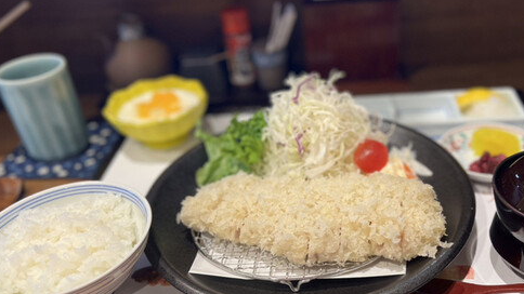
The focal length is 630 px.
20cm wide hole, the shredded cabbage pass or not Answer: yes
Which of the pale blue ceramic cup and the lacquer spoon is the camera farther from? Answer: the pale blue ceramic cup
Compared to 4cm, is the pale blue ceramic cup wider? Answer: yes
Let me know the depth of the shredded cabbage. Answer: 56.8cm
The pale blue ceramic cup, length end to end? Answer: 11.7cm
